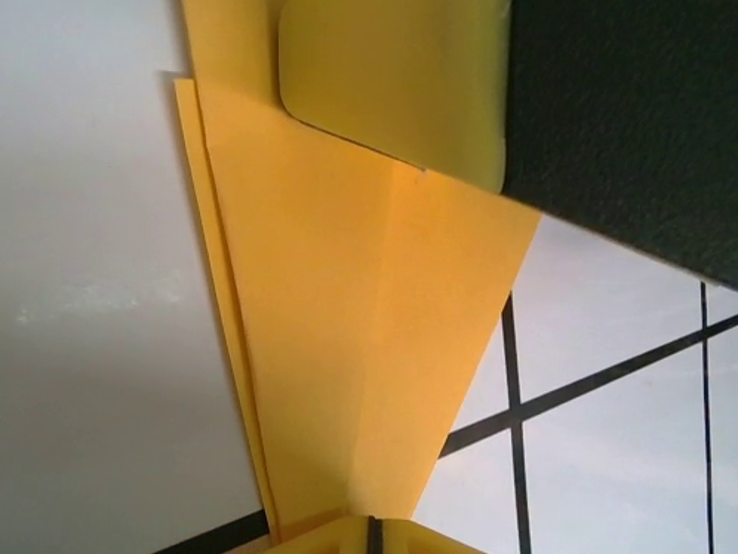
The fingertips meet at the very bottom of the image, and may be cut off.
Question: What would it take, sideways and vertically, for the arm to point at the paper @ (356, 317) (mm)? No need to be exact. Digits only. Count right and up as positive.
Answer: [-3, 33]

Question: How far does the hand need to go straight ahead to be even with the paper @ (356, 317) (mm)? No need to be exact. Digits only.
Answer: 17

